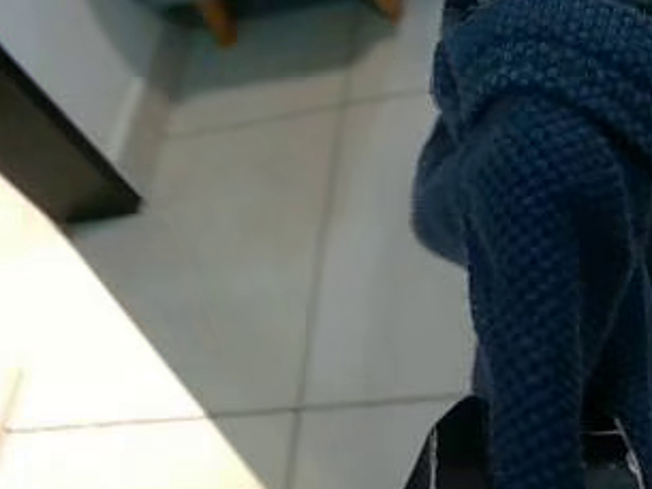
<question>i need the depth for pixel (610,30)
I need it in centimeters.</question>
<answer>Approximately 8.3 cm.</answer>
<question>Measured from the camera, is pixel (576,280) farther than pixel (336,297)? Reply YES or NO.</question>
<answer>NO.</answer>
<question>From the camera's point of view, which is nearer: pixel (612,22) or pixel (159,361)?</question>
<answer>Pixel (612,22) is in front.</answer>
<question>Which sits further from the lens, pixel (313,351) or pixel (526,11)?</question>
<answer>Pixel (313,351), by depth.</answer>
